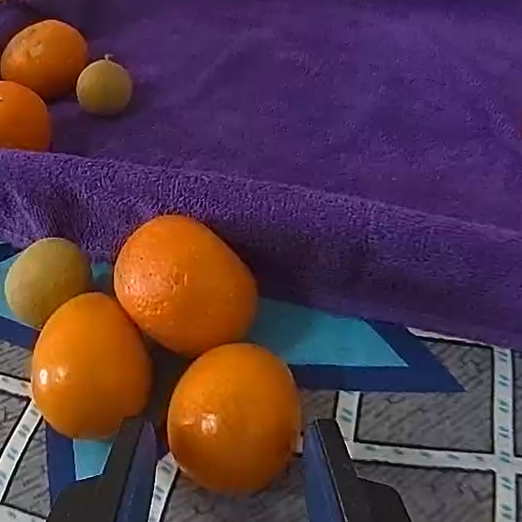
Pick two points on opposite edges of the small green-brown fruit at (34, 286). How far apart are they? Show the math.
True span ~ 2.7 cm
Endpoints: (8, 307), (81, 250)
Span in the image = sqrt((81 - 8)**2 + (307 - 250)**2) = 93 px
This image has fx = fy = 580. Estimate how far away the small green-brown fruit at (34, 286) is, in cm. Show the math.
Distance from the camera = focal length * true span / span in the image = 580 * 2.7 / 93 = 16.8 cm
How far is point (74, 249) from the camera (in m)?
0.165
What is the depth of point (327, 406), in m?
0.147
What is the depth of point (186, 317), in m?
0.138
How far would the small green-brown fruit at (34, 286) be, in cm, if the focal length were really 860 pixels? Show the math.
Distance from the camera = focal length * true span / span in the image = 860 * 2.7 / 93 = 25.0 cm
